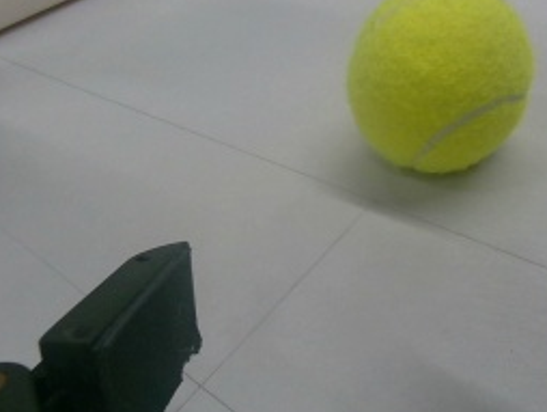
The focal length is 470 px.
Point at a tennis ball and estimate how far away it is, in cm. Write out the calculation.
Location: (440, 76)
Endpoints: (349, 79), (530, 79)
Size in pixels = 530 - 349 = 181 px
Real size ≈ 6.1 cm
Depth = focal length · real size / size in pixels = 470 · 6.1 / 181 = 15.8 cm
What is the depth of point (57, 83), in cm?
29.1
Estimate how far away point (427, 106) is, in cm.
15.0
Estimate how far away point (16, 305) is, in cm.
16.8
